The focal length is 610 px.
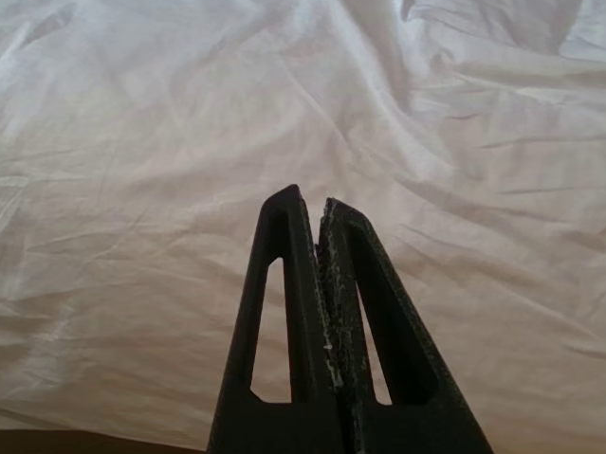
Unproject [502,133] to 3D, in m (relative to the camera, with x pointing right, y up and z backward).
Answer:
(0.133, 0.063, -0.428)

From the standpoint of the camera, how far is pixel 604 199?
408mm

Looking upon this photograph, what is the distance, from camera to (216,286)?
384 mm

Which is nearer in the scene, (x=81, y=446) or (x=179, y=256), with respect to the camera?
(x=179, y=256)

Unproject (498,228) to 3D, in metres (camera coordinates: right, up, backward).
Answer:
(0.121, -0.002, -0.396)

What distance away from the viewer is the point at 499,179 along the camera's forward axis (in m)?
0.408

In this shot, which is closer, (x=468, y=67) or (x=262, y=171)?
(x=262, y=171)

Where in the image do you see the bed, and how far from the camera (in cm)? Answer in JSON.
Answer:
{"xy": [63, 451], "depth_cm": 74.3}

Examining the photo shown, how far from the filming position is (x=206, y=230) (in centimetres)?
37.9

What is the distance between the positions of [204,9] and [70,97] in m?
0.158

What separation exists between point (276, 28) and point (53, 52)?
0.170 meters

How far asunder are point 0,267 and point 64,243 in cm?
5.9

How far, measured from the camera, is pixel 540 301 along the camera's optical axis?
384mm

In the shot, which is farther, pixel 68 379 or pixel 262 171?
pixel 68 379

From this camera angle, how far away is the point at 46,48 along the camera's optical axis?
45.6 centimetres

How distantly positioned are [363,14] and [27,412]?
1.399 feet

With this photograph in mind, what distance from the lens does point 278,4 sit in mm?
529

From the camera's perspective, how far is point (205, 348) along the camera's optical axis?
0.410 m
